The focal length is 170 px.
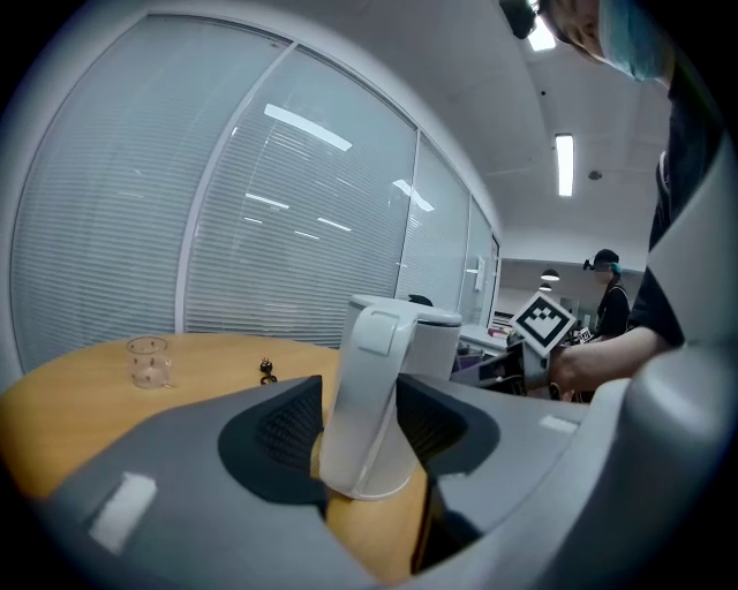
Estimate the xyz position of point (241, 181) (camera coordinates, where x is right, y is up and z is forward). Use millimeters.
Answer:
(-489, 436, 518)

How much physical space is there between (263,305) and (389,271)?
72.9 centimetres

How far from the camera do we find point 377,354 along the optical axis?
0.103 metres

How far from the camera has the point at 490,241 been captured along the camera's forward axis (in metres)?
2.522

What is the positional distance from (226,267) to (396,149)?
1225 mm

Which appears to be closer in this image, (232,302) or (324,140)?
(232,302)

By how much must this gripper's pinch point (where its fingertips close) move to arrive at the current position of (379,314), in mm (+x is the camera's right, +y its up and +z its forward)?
(0, 40, 1)

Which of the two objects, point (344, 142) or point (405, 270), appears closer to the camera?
point (344, 142)

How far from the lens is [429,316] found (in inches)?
5.59

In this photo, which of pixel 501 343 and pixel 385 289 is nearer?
pixel 385 289

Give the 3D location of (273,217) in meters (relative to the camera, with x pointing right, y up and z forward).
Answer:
(-0.383, 0.312, 0.627)

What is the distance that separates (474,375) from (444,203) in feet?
5.381

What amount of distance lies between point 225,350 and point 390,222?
3.375ft

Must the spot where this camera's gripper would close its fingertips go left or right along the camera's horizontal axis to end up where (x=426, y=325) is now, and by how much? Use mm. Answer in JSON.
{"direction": "right", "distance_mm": 40}

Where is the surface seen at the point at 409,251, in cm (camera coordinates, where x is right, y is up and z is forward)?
(29.0, 28.9, 116.4)

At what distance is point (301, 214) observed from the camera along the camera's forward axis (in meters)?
0.697

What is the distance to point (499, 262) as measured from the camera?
3.119 m

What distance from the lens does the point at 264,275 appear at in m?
0.641

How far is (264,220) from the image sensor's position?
0.607 m

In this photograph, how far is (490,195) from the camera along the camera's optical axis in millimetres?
2414

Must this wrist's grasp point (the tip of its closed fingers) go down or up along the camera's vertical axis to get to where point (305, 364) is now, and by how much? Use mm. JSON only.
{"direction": "down", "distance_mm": 167}

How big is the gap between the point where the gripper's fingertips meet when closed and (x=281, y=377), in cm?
40.1

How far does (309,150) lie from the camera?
65.5cm

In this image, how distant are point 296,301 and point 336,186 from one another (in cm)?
58.9

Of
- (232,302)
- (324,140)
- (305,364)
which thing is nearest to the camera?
(305,364)

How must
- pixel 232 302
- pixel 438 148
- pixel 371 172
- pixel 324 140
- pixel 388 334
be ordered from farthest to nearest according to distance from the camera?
pixel 438 148
pixel 371 172
pixel 324 140
pixel 232 302
pixel 388 334

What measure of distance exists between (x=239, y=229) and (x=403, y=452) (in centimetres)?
78.2
